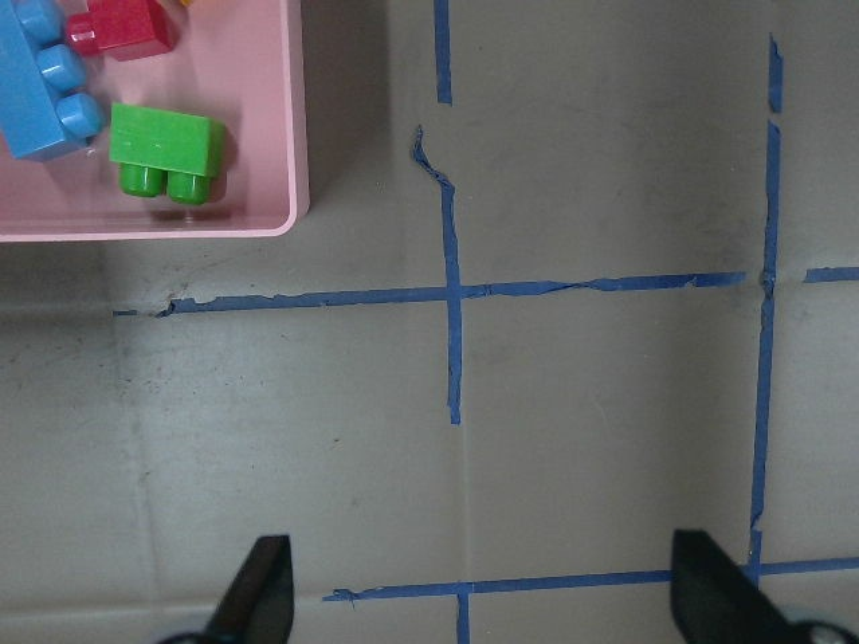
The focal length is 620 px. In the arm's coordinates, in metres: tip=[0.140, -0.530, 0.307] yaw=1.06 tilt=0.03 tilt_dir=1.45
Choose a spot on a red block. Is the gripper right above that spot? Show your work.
Red block: pixel (126, 30)
Going straight down, the gripper lands at: (436, 358)
Error right in the image ~ -0.195 m
Error up in the image ~ 0.225 m
Image right, in the arm's axes = (cos(yaw), sin(yaw)) = (cos(1.06), sin(1.06)) = (0.489, 0.872)
Image up, in the arm's axes = (-sin(yaw), cos(yaw)) = (-0.872, 0.489)
Move = error right * image right + error up * image up = -0.195 * (0.489, 0.872) + 0.225 * (-0.872, 0.489) = (-0.292, -0.060) m
New position = tip + move = (0.140, -0.530) + (-0.292, -0.060) = (-0.152, -0.590) m
Length of the move = sqrt((-0.292)**2 + (-0.060)**2) = 0.298 m
Lined up (within 0.02 m)? 0.298 >= 0.02, so no
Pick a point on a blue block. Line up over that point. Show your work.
Blue block: pixel (46, 124)
Going straight down, the gripper lands at: (436, 358)
Error right in the image ~ -0.251 m
Error up in the image ~ 0.168 m
Image right, in the arm's axes = (cos(yaw), sin(yaw)) = (cos(1.06), sin(1.06)) = (0.489, 0.872)
Image up, in the arm's axes = (-sin(yaw), cos(yaw)) = (-0.872, 0.489)
Move = error right * image right + error up * image up = -0.251 * (0.489, 0.872) + 0.168 * (-0.872, 0.489) = (-0.269, -0.137) m
New position = tip + move = (0.140, -0.530) + (-0.269, -0.137) = (-0.129, -0.667) m
Length of the move = sqrt((-0.269)**2 + (-0.137)**2) = 0.302 m
Lined up before moving (within 0.02 m)? 0.302 >= 0.02, so no
